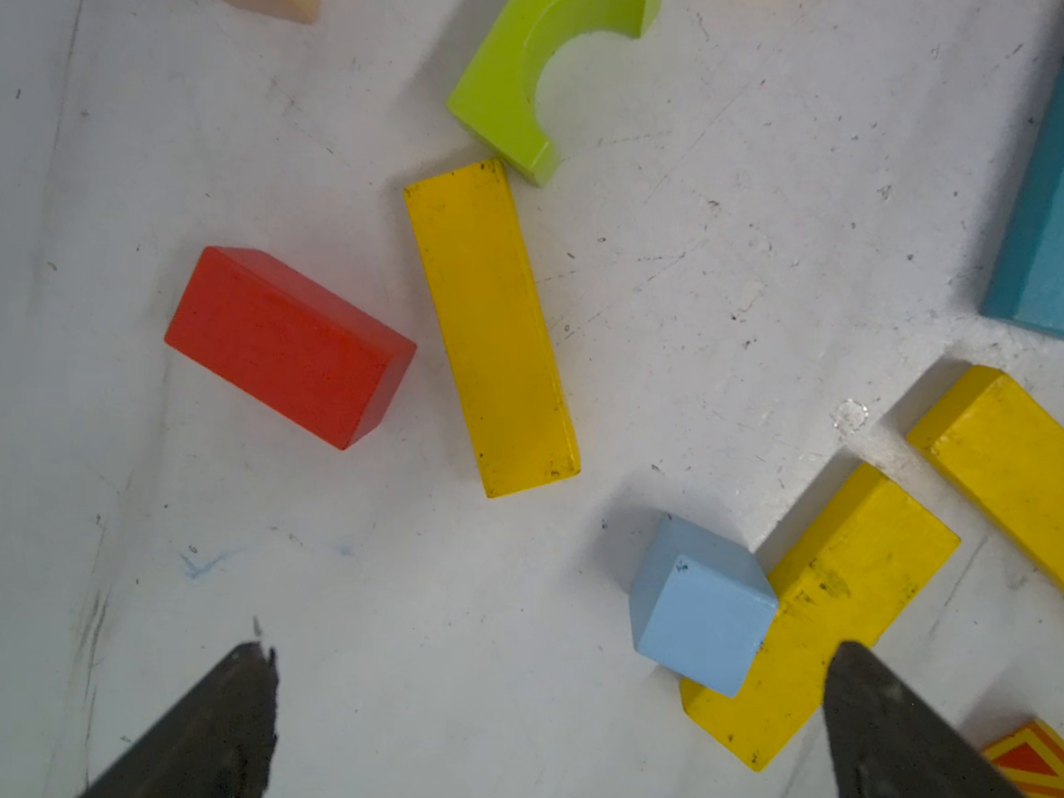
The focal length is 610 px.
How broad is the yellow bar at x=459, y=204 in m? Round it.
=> About 0.03 meters
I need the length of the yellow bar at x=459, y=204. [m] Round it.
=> About 0.09 meters
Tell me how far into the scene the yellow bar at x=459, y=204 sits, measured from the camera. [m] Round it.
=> About 0.18 meters
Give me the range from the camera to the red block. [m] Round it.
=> About 0.17 meters
